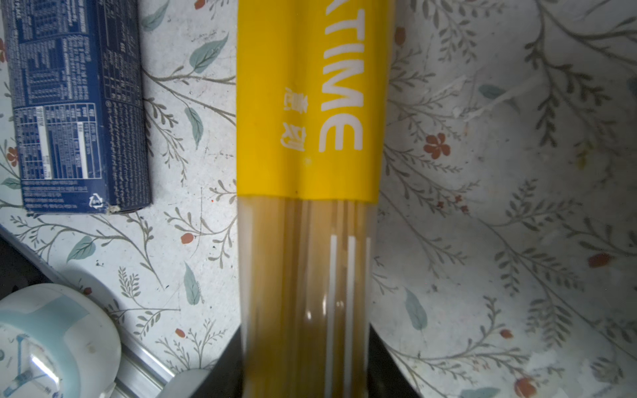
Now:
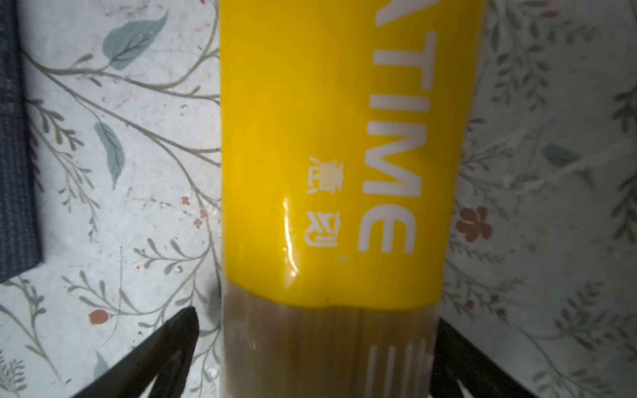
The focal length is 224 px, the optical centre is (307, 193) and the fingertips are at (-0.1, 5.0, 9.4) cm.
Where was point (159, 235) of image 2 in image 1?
[225, 177]
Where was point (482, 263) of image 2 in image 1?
[445, 173]
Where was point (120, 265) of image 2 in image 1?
[200, 200]
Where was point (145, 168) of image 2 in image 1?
[216, 133]
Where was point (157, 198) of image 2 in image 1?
[224, 152]
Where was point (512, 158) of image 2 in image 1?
[457, 96]
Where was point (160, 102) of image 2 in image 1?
[224, 90]
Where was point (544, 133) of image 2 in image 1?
[478, 77]
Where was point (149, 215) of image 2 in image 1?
[218, 164]
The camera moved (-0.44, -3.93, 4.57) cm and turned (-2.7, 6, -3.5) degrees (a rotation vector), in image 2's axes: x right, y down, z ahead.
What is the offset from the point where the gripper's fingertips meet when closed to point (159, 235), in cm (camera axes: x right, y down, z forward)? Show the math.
Match in image 1: (225, 177)
Lens distortion: small
With the camera's turn undone = (225, 177) rotated by (2.7, -6, 3.5) degrees = (198, 159)
Disparity in y = 159 − 235 = -76 px
Pixels from centre = 159 − 193 = -34 px
Depth = (focal length × move down − pixels from centre × move ahead) / disparity = (224 × (-3.93) − (-34) × 4.57) / (-76) = (-880.32 − (-155.38)) / (-76) = -724.94 / (-76) = 9.5 cm
Right of the camera = (x − centre x) × depth / focal length = (159 − 307) × 9.5 / 224 = -6.3 cm
Down from the camera = (y − centre y) × depth / focal length = (235 − 193) × 9.5 / 224 = 1.8 cm
Offset = (right, down, depth) − fingertips = (-6.3, 1.8, 9.5) − (-0.1, 5.0, 9.4) = (-6.2, -3.2, 0.1) cm
Between the fingers? no
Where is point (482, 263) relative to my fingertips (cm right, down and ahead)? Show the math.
Match in image 1: (445, 173)
Lens distortion: small
With the camera's turn undone = (445, 173) rotated by (2.7, -6, 3.5) degrees = (416, 171)
Disparity in y = 171 − 263 = -92 px
Pixels from centre = 171 − 193 = -22 px
Depth = (focal length × move down − pixels from centre × move ahead) / disparity = (224 × (-3.93) − (-22) × 4.57) / (-92) = (-880.32 − (-100.54)) / (-92) = -779.78 / (-92) = 8.5 cm
Right of the camera ≈ 6.7 cm
Down from the camera ≈ 2.5 cm
Offset = (right, down, depth) − fingertips = (6.7, 2.5, 8.5) − (-0.1, 5.0, 9.4) = (6.8, -2.5, -0.9) cm
Between the fingers? no
